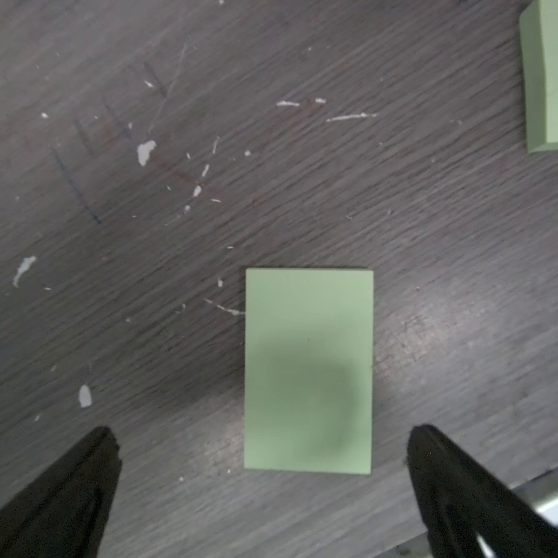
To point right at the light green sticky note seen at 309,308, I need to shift 22 millimetres to the right and 15 millimetres up.
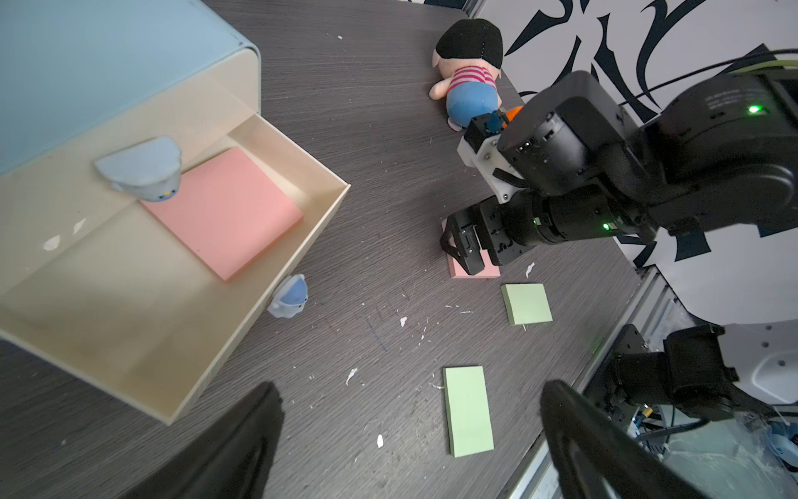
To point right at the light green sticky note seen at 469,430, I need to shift 67 millimetres to the right and 213 millimetres down.
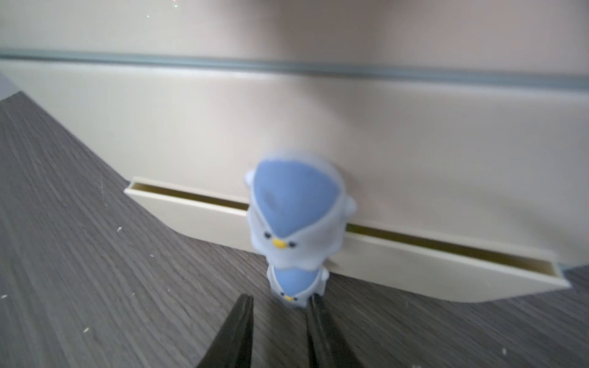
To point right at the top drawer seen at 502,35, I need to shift 34 millimetres to the right and 93 millimetres up.
